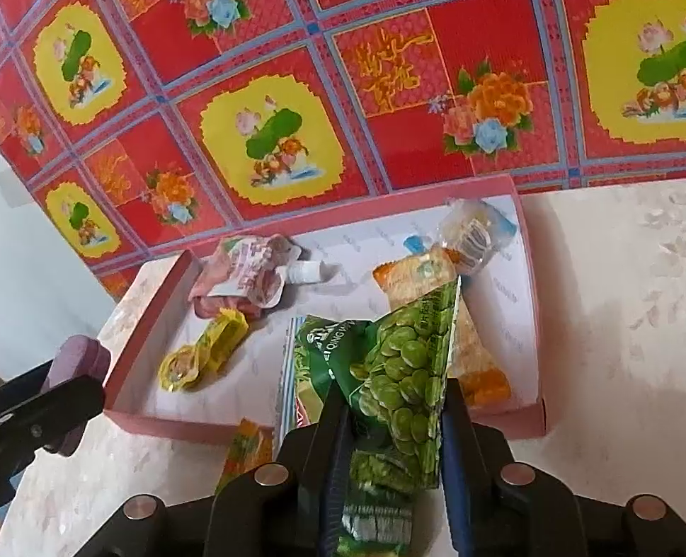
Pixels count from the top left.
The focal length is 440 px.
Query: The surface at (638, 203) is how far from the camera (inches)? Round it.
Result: 9 inches
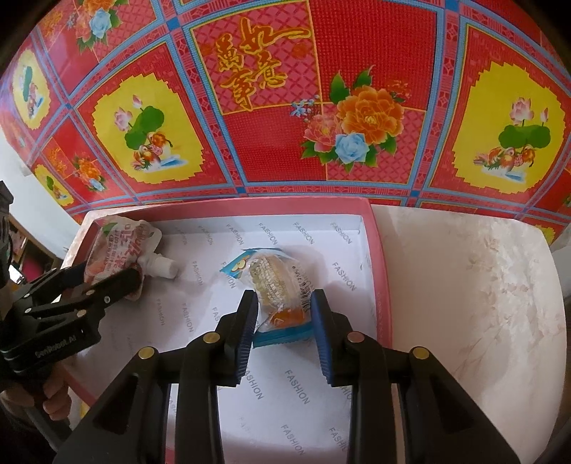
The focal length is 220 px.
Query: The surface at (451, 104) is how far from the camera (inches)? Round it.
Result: 3 inches
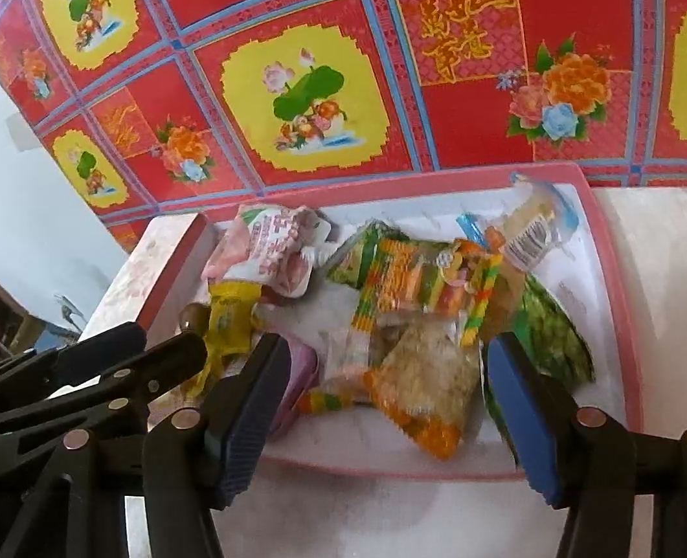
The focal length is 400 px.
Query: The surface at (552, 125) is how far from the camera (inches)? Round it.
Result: 8 inches
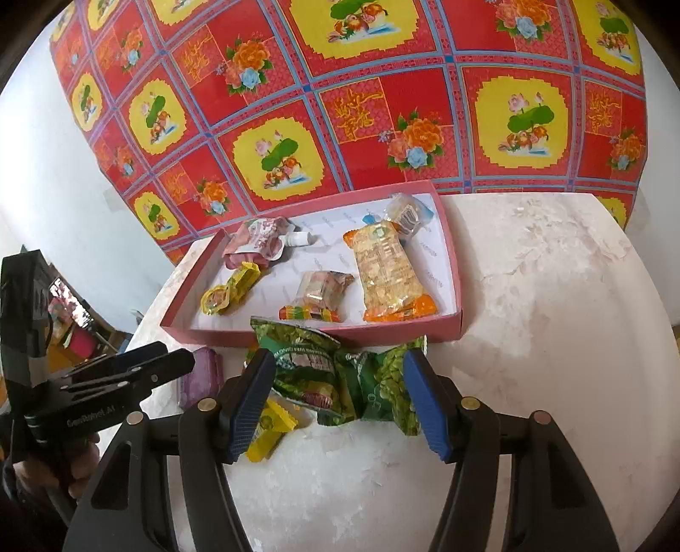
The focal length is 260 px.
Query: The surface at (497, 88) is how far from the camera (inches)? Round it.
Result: 7 inches
